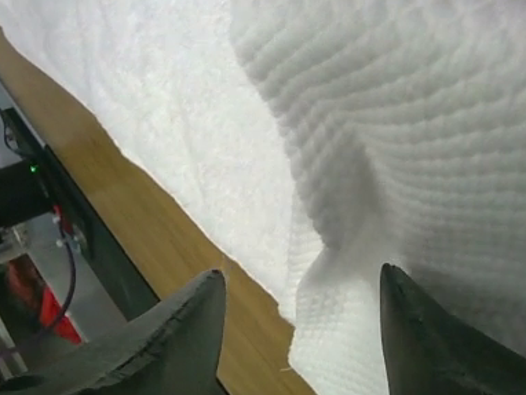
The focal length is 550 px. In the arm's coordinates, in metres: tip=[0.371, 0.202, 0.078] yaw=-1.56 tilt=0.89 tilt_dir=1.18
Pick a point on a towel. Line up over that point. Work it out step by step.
Towel: at (258, 36)
Where the gripper would land: (351, 251)
Gap right in the picture ≈ -0.002 m
Gap up in the picture ≈ 0.066 m
Picture right, in the arm's axes = (cos(yaw), sin(yaw)) = (cos(-1.56), sin(-1.56)) = (0.011, -1.000)
Picture up, in the arm's axes = (-sin(yaw), cos(yaw)) = (1.000, 0.011)
Move = gap right * picture right + gap up * picture up = -0.002 * (0.011, -1.000) + 0.066 * (1.000, 0.011) = (0.066, 0.003) m
Target = tip + move = (0.371, 0.202) + (0.066, 0.003) = (0.437, 0.205) m
Distance to move = sqrt(0.066^2 + 0.003^2) = 0.066 m
Lined up already (within 0.02 m)? 0.066 >= 0.02, so no
